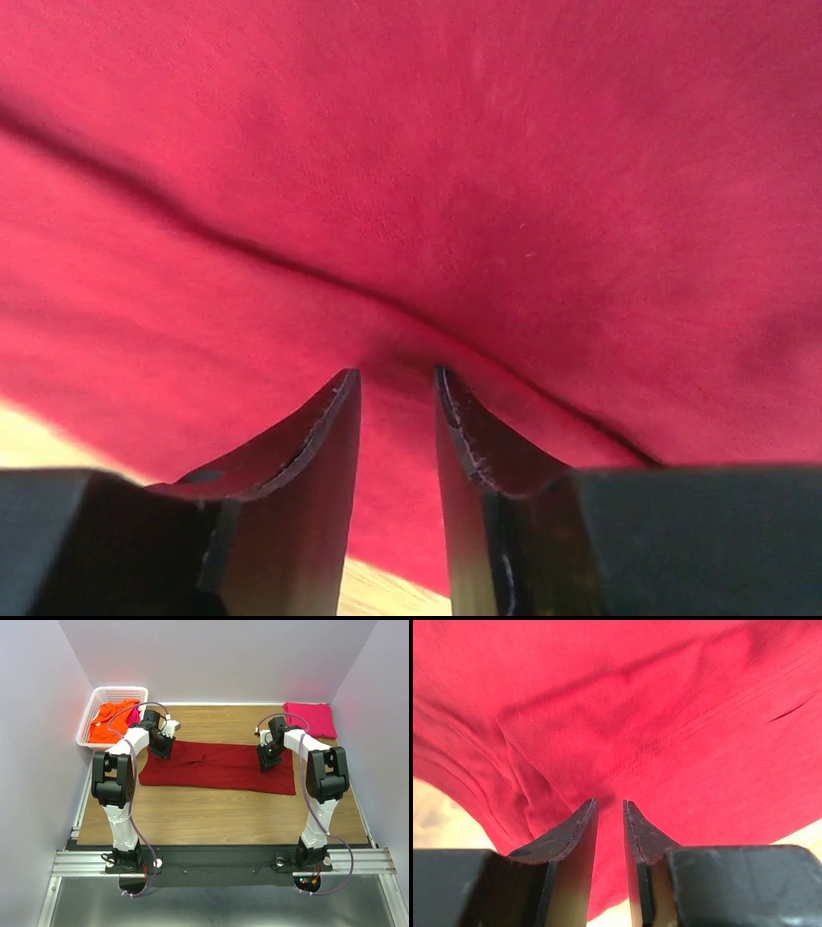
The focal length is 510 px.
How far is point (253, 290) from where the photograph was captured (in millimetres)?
152

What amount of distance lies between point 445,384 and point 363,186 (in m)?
0.054

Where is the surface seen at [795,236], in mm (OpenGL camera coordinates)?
(88, 17, -115)

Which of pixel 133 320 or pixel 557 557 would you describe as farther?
pixel 133 320

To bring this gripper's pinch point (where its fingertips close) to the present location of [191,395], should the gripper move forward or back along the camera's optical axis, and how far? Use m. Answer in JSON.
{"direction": "forward", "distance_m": 0.035}

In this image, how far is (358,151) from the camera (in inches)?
4.86

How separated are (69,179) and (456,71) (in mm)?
111

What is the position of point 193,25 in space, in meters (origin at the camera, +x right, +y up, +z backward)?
(-0.050, 0.065, -0.114)

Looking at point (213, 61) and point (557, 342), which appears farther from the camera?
point (557, 342)

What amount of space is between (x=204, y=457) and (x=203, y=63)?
147 millimetres

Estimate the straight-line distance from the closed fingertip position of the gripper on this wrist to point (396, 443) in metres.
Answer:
0.038

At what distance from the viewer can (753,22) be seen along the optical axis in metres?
0.095

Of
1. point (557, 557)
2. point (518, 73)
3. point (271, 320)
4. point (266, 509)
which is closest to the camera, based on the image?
point (557, 557)

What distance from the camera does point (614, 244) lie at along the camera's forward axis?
0.124 metres

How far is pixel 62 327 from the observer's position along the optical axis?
0.176 m

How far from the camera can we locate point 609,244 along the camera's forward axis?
0.409 feet

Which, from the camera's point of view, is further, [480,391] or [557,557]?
[480,391]

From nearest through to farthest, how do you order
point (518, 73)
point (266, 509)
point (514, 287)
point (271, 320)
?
point (266, 509) → point (518, 73) → point (514, 287) → point (271, 320)

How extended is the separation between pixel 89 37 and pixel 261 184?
0.051 meters

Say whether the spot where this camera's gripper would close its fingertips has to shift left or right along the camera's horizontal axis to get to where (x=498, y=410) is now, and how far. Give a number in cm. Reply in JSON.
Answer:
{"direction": "right", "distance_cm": 3.1}

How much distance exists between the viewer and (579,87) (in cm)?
10.7

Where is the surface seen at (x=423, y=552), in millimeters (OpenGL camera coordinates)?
(5, -102, -213)

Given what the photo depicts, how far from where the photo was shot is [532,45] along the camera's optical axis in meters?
0.104

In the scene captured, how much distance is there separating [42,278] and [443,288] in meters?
0.131

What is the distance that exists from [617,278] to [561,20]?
0.062 meters

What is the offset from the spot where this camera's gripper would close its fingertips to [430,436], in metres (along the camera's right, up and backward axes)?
(0.011, -0.023, -0.022)

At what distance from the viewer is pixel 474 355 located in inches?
5.93
